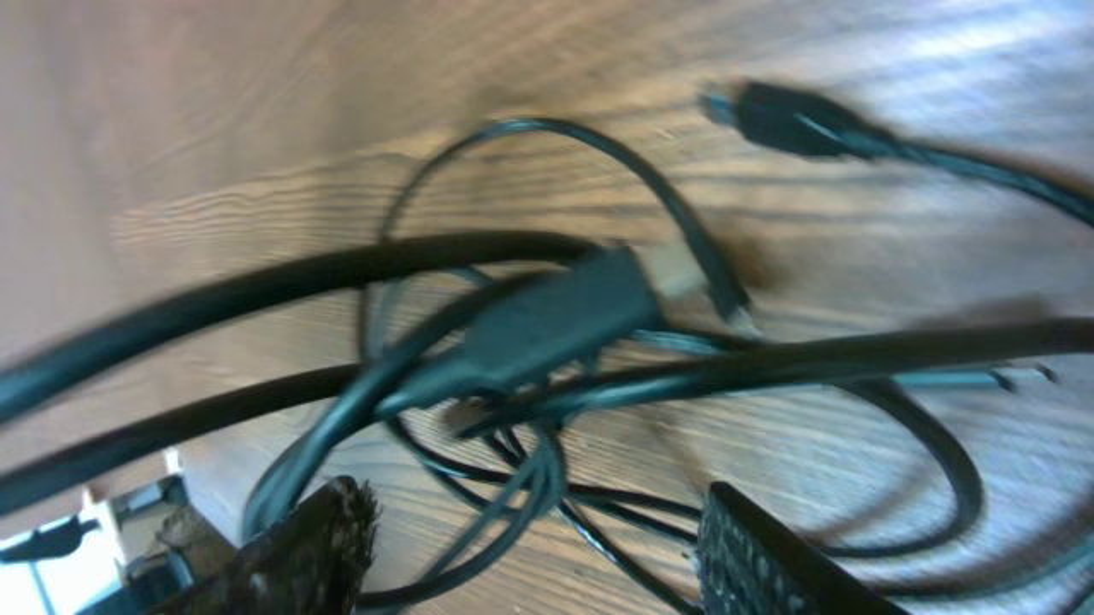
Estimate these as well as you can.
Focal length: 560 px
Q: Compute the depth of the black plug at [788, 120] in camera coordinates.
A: About 0.145 m.
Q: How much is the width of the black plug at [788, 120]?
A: About 0.015 m.
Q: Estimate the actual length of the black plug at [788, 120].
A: About 0.048 m.
